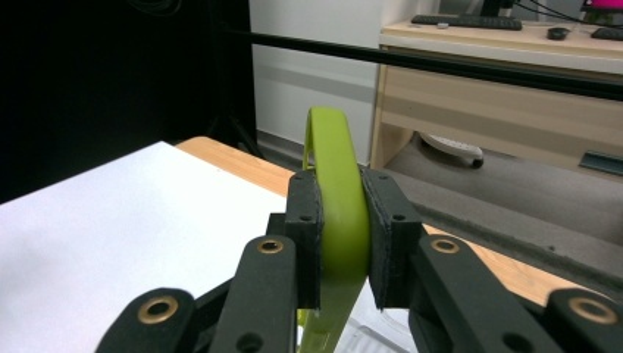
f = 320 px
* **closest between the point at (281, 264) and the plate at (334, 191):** the point at (281, 264)
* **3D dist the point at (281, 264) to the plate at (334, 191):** 0.036 meters
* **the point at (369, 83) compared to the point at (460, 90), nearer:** the point at (460, 90)
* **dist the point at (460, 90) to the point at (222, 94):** 1.098 meters
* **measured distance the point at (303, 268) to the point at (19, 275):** 0.483 meters
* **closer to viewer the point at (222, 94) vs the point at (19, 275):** the point at (19, 275)
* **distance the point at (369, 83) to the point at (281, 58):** 0.531 meters
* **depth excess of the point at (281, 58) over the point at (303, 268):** 1.626 meters
